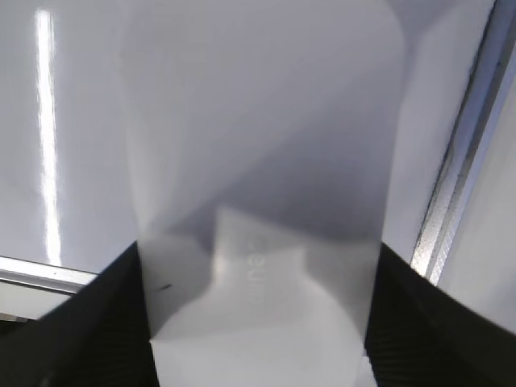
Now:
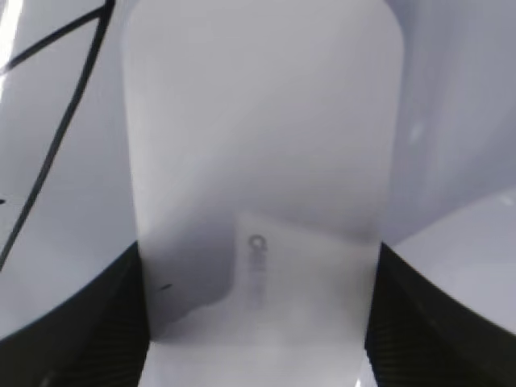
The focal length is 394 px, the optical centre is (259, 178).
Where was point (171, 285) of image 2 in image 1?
moved
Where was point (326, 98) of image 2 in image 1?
out of view
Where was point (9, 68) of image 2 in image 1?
out of view
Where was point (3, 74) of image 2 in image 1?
out of view
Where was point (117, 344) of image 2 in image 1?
on the gripper
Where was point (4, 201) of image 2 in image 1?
out of view
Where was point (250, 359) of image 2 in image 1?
out of view
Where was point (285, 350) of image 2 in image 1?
out of view
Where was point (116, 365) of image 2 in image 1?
on the gripper
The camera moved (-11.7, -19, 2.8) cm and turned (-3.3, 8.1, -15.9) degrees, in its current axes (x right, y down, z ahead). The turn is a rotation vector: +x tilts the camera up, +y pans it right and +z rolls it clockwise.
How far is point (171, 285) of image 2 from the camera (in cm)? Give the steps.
Match in image 1: it moved, so can't triangulate
Depth ≈ 10.5 cm
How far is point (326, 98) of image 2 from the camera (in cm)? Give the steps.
Match in image 1: out of view, so can't triangulate
Depth ≈ 8.7 cm
